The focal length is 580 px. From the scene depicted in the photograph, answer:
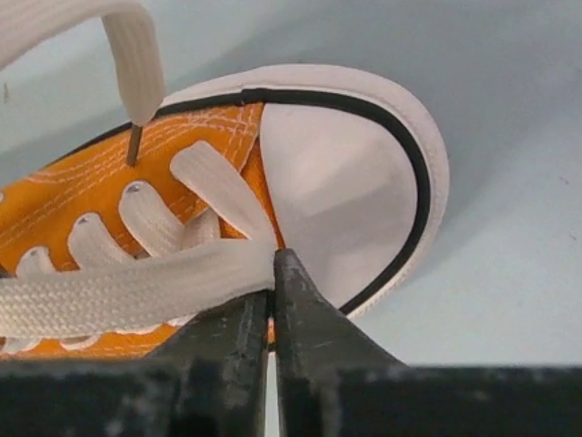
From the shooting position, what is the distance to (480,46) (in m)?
0.183

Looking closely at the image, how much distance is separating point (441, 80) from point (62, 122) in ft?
0.432

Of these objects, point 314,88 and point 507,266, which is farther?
point 507,266

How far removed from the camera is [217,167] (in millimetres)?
151

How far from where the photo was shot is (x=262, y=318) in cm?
10.0

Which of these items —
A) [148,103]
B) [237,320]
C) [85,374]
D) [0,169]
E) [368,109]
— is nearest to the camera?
[85,374]

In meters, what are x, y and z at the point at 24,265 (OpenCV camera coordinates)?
(-0.074, 0.013, 0.159)

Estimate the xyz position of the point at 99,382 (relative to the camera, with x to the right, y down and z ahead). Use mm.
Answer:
(-11, 10, 34)

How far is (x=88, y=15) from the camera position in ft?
0.293

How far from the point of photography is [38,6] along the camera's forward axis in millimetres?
81

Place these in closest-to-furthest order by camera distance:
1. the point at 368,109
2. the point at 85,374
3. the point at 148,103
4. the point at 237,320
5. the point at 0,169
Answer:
the point at 85,374 → the point at 237,320 → the point at 148,103 → the point at 368,109 → the point at 0,169

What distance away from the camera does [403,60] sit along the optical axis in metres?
0.187

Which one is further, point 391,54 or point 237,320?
point 391,54

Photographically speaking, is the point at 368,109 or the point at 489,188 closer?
the point at 368,109

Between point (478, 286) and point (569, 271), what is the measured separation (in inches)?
1.16

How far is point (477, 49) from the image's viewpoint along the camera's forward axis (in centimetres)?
18.4

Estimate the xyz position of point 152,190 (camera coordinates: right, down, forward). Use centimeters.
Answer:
(-3.7, -0.8, 15.5)

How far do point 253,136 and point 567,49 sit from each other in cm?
10.5

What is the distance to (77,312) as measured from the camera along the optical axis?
9.7cm

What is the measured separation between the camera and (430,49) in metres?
0.185

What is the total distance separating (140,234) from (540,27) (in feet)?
0.448

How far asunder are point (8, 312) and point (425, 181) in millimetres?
104

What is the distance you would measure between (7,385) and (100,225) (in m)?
0.128
